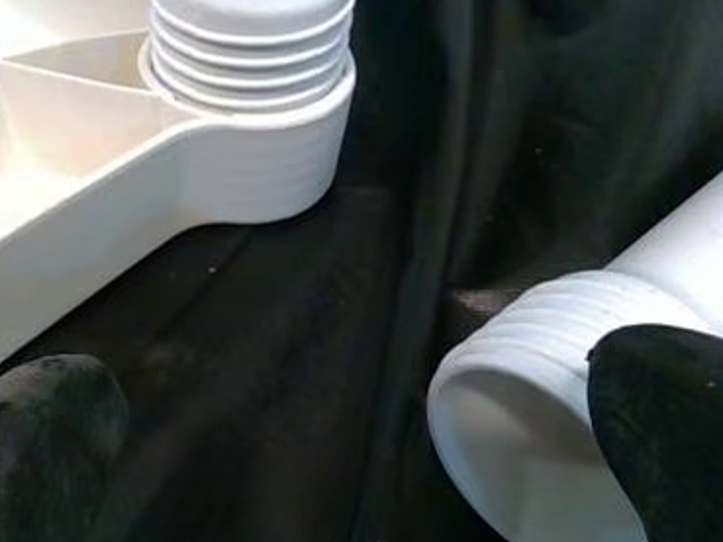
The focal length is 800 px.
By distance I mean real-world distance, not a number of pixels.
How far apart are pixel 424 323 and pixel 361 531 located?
5.0 cm

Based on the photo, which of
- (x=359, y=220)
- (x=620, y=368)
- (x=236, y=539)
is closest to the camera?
(x=620, y=368)

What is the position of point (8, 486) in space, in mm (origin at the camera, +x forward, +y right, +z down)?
(67, -31, 19)

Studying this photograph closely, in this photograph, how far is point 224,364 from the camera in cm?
16.1

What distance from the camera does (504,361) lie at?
125 millimetres

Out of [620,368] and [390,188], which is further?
[390,188]

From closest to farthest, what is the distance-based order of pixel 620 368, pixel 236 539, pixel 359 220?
pixel 620 368 → pixel 236 539 → pixel 359 220

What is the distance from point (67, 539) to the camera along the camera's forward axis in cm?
7.8

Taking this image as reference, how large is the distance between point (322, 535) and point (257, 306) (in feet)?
0.186

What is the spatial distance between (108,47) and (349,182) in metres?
0.072

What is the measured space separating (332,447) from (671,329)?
2.89 inches

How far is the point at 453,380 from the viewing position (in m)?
0.131

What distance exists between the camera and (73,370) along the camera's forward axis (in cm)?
9.0

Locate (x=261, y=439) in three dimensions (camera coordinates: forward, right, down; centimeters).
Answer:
(15.1, -1.9, 3.2)

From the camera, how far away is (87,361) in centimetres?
9.8

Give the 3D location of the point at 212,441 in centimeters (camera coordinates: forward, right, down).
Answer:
(14.7, -2.8, 3.2)

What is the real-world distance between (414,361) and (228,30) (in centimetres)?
8.1

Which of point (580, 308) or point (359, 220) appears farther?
point (359, 220)

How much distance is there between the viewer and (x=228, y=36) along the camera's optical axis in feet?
0.557

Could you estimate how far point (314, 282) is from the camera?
18.3 cm

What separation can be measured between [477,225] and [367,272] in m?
0.028

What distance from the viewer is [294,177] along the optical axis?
0.189 m

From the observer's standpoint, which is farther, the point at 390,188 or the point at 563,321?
the point at 390,188
